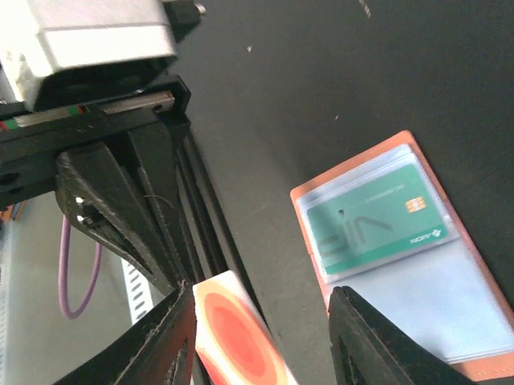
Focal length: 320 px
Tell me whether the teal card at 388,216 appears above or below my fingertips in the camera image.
above

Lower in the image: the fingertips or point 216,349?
point 216,349

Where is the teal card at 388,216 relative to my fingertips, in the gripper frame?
right 0.087 m, down 0.036 m and forward 0.116 m

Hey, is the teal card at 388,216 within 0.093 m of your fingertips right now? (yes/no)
no

